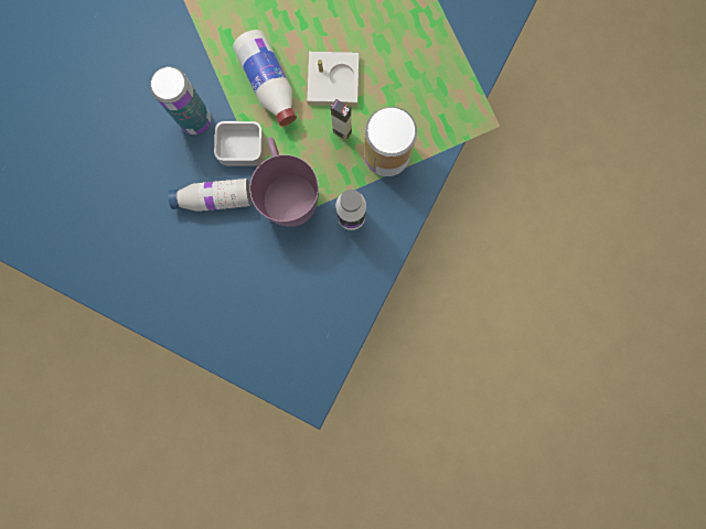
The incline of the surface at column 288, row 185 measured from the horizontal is 0 degrees.
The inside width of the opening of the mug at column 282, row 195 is 9.7 cm.
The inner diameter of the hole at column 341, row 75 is 4.0 cm.
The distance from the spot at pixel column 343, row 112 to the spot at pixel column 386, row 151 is 8.5 cm.
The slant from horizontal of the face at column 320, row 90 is 0 degrees.
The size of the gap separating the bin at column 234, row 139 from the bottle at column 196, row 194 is 2.8 cm.
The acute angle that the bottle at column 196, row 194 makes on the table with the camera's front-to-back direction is 86 degrees.
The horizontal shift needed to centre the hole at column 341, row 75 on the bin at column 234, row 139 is 19.8 cm.
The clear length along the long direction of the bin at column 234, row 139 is 6.6 cm.
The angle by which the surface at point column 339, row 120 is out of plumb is 0 degrees.
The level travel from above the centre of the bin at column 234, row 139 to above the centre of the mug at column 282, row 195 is 12.0 cm.
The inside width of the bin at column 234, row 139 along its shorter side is 5.6 cm.
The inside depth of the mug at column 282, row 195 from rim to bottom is 7.8 cm.
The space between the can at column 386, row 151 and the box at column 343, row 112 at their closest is 3.1 cm.
